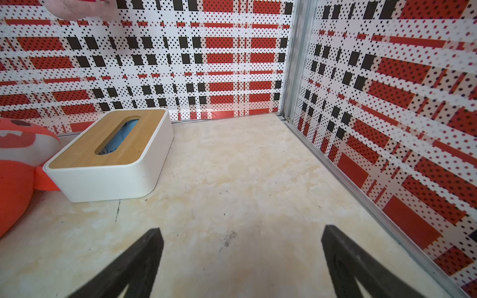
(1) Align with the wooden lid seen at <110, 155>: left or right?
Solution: The wooden lid seen at <110, 155>? left.
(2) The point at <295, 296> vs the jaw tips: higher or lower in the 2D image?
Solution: The point at <295, 296> is lower in the 2D image.
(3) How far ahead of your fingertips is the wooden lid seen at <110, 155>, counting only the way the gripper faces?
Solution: 0.146m ahead.
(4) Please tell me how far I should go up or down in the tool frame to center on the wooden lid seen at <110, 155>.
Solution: You'd move 0.030m down.
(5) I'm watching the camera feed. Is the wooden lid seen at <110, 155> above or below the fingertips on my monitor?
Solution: The wooden lid seen at <110, 155> appears above the fingertips in the picture.
